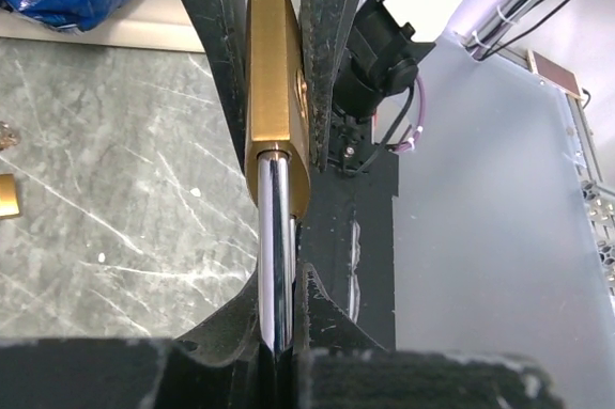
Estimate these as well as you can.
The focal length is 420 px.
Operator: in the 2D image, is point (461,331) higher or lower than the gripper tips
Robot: In the 2D image, point (461,331) appears lower than the gripper tips.
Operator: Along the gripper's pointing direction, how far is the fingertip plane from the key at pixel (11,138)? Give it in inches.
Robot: 7.9 inches more.
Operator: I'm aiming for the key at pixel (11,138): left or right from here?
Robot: Left, I think.
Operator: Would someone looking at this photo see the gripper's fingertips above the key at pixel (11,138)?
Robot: No.
